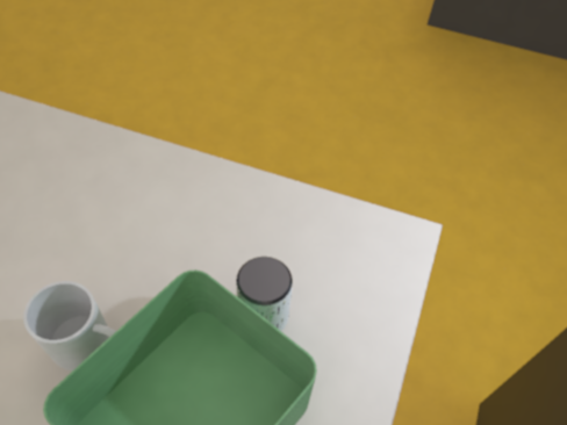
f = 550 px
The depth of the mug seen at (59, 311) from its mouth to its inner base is 9.3 cm.
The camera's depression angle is 53°.
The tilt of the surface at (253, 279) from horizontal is 0°.
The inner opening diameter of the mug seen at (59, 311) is 7.9 cm.
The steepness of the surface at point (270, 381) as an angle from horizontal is 0°.
